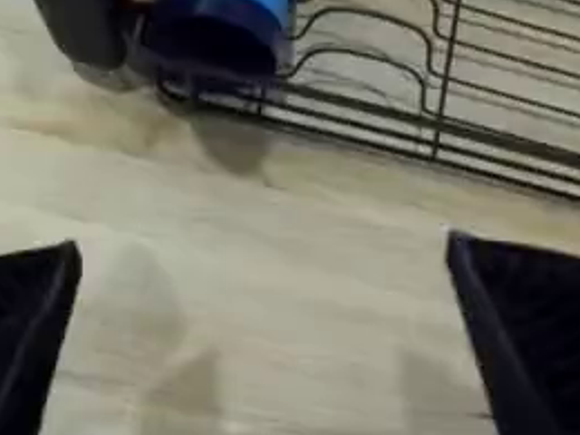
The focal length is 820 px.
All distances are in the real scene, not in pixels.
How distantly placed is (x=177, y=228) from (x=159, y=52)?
0.347 feet

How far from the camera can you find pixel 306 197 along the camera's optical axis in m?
0.493

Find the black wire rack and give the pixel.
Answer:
(578, 88)

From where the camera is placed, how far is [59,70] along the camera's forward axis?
495mm

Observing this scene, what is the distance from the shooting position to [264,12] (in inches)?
16.83

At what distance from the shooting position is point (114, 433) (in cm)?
44.1

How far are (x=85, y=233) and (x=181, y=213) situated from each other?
0.057 m

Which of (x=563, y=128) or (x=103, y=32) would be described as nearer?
(x=103, y=32)

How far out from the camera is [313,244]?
48.5 centimetres

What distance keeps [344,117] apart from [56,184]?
0.180 m

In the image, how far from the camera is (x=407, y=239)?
49.4cm

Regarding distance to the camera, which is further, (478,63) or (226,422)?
(478,63)

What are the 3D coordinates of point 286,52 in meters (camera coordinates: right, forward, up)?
(-0.002, 0.491, 0.100)

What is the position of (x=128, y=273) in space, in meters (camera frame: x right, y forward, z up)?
(-0.093, 0.465, -0.032)

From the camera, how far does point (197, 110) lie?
19.65 inches

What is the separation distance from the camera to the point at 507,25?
21.47 inches

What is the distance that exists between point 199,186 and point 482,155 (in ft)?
0.580

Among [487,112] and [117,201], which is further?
[487,112]
